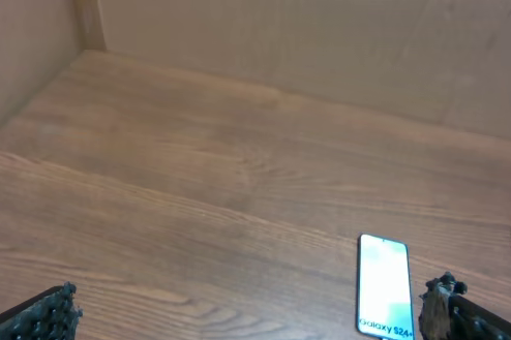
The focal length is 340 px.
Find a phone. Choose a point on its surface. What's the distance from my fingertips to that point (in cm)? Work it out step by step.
Where the fingertips would meet: at (233, 305), depth ≈ 9.5 cm
Phone: at (384, 319), depth ≈ 45.8 cm
Forward = object depth - fingertip depth = 45.8 - 9.5 = 36.3 cm
Right of the fingertips ≈ 20.3 cm
Down from the fingertips ≈ 14.9 cm
Total distance = sqrt(forward^2 + right^2 + down^2) = sqrt(36.3^2 + 20.3^2 + 14.9^2) = 44.2 cm
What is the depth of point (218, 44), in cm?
76.0
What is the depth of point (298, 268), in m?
0.50
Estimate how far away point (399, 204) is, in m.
0.60
